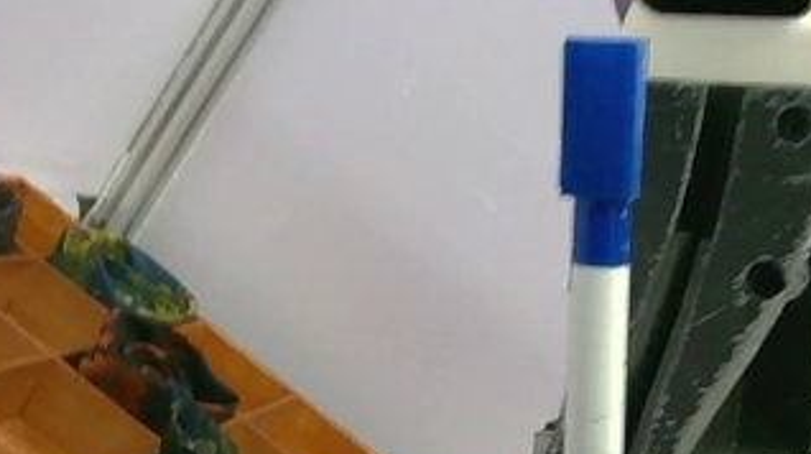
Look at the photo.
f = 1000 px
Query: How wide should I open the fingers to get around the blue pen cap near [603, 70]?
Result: 1.1 centimetres
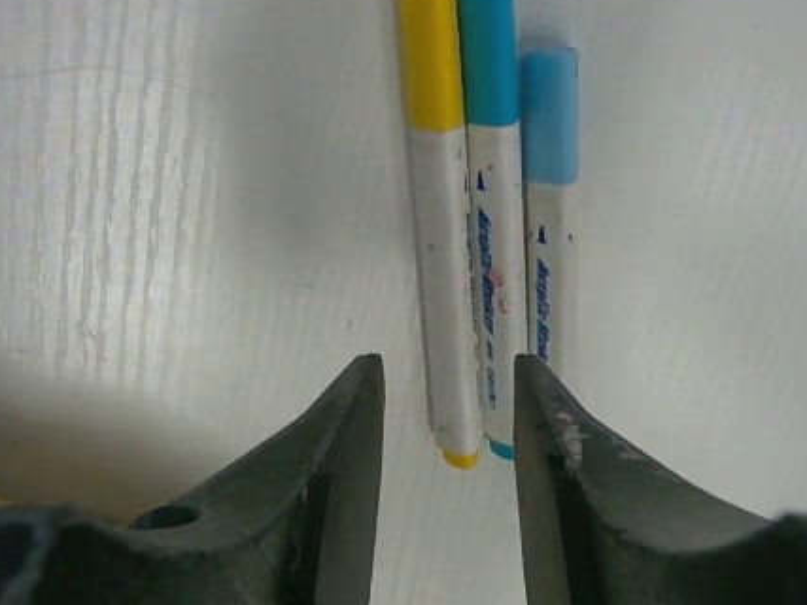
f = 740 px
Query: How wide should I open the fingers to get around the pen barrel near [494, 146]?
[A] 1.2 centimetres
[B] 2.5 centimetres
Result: A
